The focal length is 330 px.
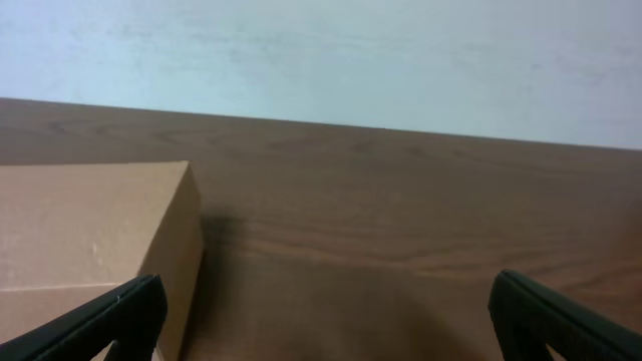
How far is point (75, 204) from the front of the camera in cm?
22.0

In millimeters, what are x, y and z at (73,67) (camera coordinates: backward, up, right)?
(-606, 209, -459)

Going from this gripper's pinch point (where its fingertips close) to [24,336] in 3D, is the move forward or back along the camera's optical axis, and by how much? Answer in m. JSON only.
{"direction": "back", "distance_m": 0.035}

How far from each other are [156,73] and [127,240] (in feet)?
1.604

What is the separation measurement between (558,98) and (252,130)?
502mm

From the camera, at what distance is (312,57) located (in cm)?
53.0

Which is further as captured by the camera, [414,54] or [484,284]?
[414,54]

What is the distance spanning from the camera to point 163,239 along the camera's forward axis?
0.683 feet

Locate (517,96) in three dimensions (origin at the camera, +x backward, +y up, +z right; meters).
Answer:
(-0.520, 0.132, 0.320)

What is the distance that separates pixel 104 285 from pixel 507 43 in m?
0.564

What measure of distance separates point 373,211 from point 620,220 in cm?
30.9

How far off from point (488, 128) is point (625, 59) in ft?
0.654

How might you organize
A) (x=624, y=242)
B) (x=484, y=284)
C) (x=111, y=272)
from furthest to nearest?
1. (x=624, y=242)
2. (x=484, y=284)
3. (x=111, y=272)

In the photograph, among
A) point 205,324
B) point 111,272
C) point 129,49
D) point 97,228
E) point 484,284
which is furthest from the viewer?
point 129,49

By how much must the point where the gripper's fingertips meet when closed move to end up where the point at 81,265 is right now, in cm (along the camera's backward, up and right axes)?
(-7.8, -1.1, -12.7)

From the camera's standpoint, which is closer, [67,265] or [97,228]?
[67,265]

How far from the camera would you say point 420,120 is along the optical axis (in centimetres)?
56.2

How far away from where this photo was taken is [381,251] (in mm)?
338

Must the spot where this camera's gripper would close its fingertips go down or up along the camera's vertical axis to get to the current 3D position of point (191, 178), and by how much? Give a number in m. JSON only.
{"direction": "up", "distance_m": 0.035}

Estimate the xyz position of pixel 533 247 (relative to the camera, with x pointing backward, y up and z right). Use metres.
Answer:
(-0.352, -0.074, 0.234)

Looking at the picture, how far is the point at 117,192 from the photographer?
233 mm

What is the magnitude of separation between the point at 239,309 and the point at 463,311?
0.633 feet

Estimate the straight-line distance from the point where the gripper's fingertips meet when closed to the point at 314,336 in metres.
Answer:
0.184

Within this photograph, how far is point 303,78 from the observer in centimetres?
55.0

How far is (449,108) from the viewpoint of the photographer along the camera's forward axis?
544 mm

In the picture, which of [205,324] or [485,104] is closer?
[205,324]

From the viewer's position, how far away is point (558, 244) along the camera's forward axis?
0.358m
